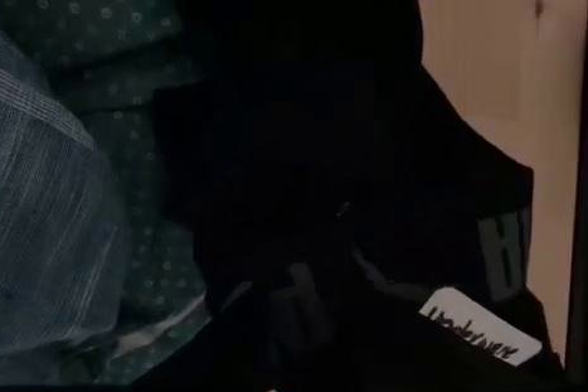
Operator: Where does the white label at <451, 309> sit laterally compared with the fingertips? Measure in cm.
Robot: Right by 3.8 cm
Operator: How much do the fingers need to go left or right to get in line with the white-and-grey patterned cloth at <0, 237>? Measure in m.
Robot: Left by 0.079 m
